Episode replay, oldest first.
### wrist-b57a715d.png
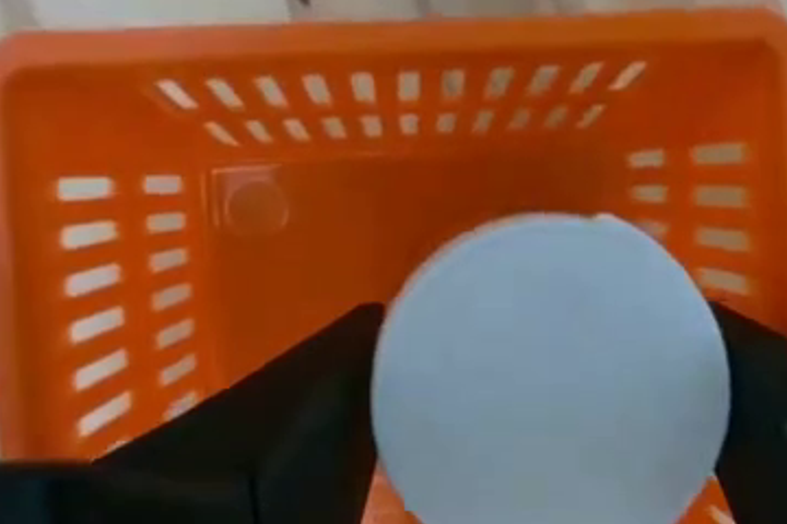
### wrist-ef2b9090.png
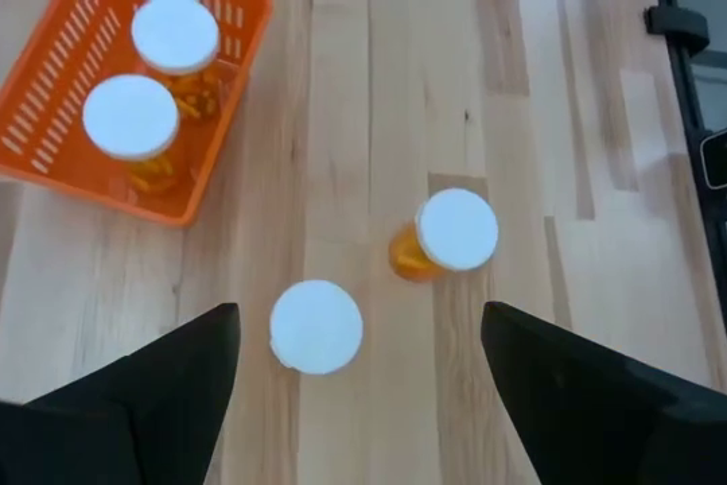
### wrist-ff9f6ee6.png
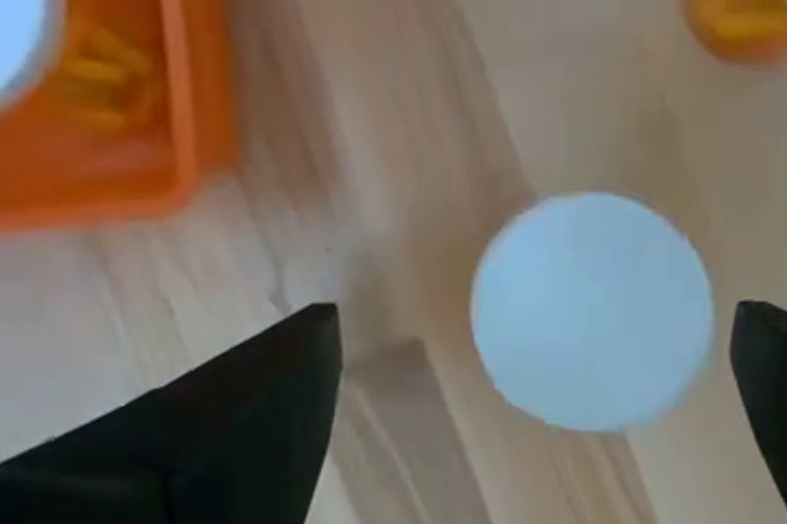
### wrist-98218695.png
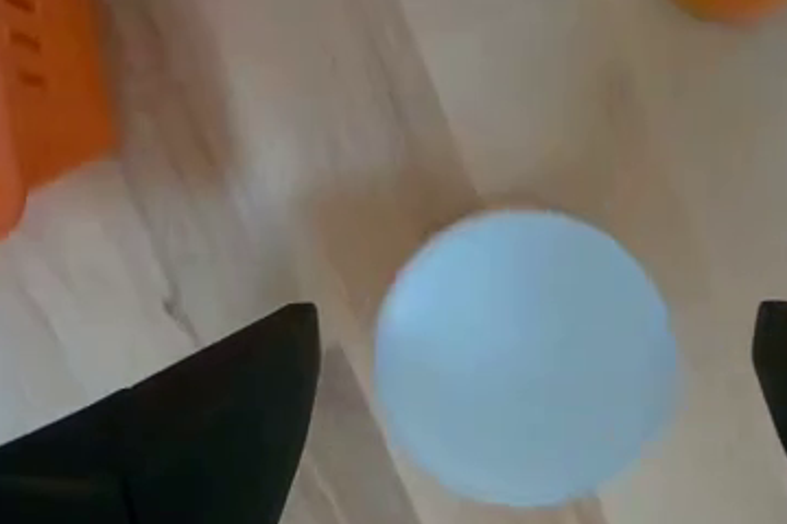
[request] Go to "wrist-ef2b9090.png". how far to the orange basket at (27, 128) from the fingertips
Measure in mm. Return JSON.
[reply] {"answer_mm": 232}
